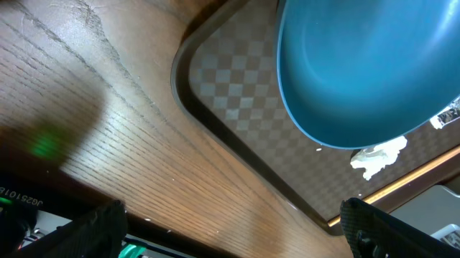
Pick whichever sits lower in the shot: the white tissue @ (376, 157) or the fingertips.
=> In the shot, the fingertips appear lower than the white tissue @ (376, 157).
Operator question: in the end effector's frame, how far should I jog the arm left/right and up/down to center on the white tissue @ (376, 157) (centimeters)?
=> Shift 18.1 centimeters to the right and 8.6 centimeters down.
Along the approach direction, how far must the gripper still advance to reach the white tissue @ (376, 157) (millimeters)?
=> The white tissue @ (376, 157) is 174 millimeters ahead.
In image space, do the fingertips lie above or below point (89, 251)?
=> The fingertips appear above point (89, 251) in the image.
